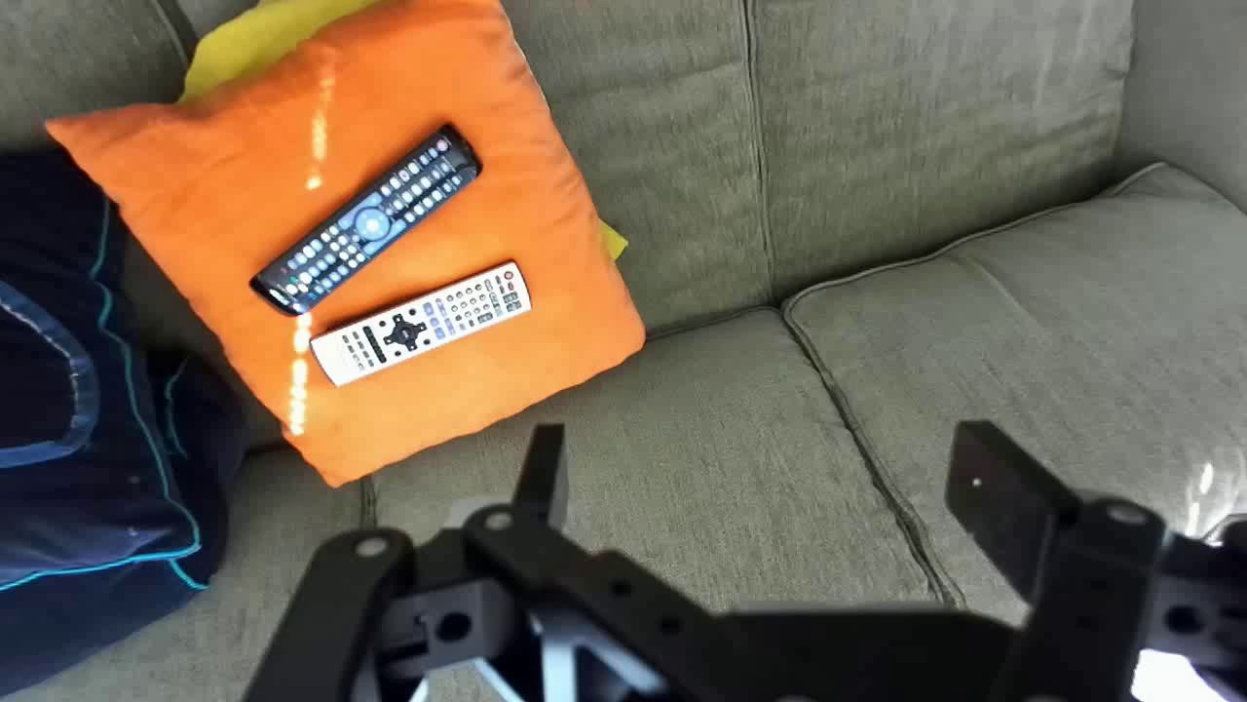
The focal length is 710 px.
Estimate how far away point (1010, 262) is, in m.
0.955
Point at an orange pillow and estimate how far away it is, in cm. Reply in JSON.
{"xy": [547, 341], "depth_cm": 71.3}
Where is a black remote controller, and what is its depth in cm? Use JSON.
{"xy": [364, 222], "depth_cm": 58.7}
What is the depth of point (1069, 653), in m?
0.078
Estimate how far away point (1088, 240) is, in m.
0.959
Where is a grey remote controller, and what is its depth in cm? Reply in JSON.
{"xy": [420, 323], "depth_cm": 64.2}
